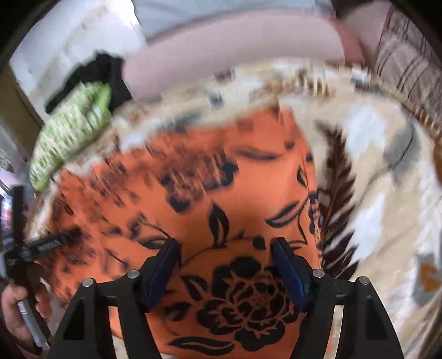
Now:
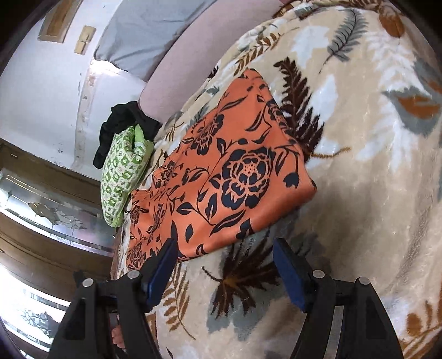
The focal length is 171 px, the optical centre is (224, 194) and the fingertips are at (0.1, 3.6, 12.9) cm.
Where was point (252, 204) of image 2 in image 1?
[247, 344]
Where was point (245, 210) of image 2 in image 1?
[234, 345]
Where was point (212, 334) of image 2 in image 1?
out of view
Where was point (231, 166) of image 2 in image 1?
[232, 282]
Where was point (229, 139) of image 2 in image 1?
[237, 223]
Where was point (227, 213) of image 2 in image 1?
[201, 332]
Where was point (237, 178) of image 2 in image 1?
[236, 305]
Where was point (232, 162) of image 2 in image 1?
[235, 276]
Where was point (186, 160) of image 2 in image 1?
[144, 194]
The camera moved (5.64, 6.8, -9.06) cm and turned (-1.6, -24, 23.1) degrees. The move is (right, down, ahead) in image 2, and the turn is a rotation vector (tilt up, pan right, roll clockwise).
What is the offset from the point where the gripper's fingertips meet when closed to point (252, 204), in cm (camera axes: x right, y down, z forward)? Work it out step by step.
Match in image 1: (247, 344)
Lens distortion: too large to triangulate
Depth ≈ 15.1 cm
Right of the camera = (x − centre x) × depth ÷ focal length = (252 − 224) × 15.1 ÷ 171 = 2.5 cm
Down from the camera = (y − centre y) × depth ÷ focal length = (204 − 194) × 15.1 ÷ 171 = 0.9 cm
Offset = (right, down, depth) − fingertips = (2.5, 0.9, 15.1) − (0.1, 3.6, 12.9) = (2.4, -2.7, 2.2) cm
Is that point where the fingertips would close? no
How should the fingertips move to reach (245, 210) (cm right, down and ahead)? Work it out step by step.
Match in image 1: (234, 345)
Lens distortion: too large to triangulate
Depth ≈ 15.5 cm
Right of the camera = (x − centre x) × depth ÷ focal length = (245 − 224) × 15.5 ÷ 171 = 1.9 cm
Down from the camera = (y − centre y) × depth ÷ focal length = (210 − 194) × 15.5 ÷ 171 = 1.5 cm
Offset = (right, down, depth) − fingertips = (1.9, 1.5, 15.5) − (0.1, 3.6, 12.9) = (1.8, -2.1, 2.6) cm
Is that point where the fingertips would close? no
